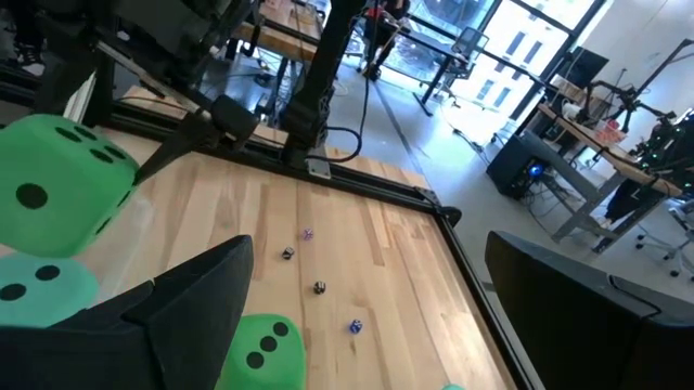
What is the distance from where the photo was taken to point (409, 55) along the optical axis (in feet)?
16.210

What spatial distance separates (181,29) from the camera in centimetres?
24.3

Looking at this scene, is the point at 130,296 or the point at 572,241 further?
the point at 572,241

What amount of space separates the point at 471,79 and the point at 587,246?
2773 mm

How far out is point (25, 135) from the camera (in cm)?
21.9

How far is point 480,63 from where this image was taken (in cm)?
492.5

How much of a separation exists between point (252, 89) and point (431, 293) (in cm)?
242.9

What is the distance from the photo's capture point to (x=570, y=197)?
137.81 inches

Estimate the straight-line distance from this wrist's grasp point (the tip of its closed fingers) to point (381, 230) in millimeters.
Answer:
626

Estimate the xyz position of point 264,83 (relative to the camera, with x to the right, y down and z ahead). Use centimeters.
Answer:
(-65.3, -88.1, 285.2)

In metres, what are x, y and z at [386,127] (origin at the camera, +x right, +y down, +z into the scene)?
(0.454, -0.716, 3.860)

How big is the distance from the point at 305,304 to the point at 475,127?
501.7 cm

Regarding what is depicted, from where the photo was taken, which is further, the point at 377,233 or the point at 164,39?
the point at 377,233

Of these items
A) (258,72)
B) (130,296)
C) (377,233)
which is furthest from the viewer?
(258,72)

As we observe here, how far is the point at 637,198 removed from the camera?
317.0 centimetres

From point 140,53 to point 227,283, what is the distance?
0.264 metres

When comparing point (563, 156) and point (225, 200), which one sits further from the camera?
point (563, 156)

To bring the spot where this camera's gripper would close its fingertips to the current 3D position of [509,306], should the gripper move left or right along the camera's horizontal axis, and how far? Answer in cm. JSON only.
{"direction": "right", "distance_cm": 3.4}

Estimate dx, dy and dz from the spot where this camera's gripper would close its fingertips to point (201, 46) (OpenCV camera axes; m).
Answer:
(-0.117, -0.128, 0.152)

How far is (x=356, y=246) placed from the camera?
25.79 inches

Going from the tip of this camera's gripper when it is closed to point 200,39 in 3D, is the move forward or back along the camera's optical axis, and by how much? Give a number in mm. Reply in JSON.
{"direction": "forward", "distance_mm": 143}

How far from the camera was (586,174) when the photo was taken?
3.314 m

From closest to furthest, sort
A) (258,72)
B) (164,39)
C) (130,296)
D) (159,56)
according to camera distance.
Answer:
1. (130,296)
2. (164,39)
3. (159,56)
4. (258,72)

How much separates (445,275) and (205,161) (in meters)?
0.513

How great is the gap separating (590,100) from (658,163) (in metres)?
0.901

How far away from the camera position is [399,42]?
15.931 feet

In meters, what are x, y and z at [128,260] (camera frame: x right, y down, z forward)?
(-0.275, 0.086, 0.446)
